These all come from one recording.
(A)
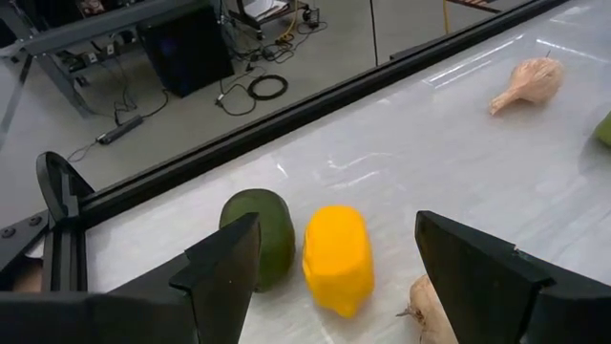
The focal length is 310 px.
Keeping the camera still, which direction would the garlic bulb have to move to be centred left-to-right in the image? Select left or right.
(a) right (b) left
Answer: (b)
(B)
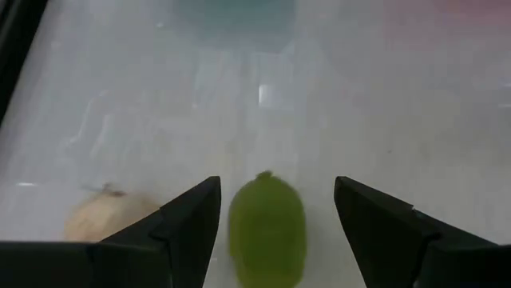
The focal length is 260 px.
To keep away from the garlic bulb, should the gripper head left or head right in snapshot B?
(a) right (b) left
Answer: (a)
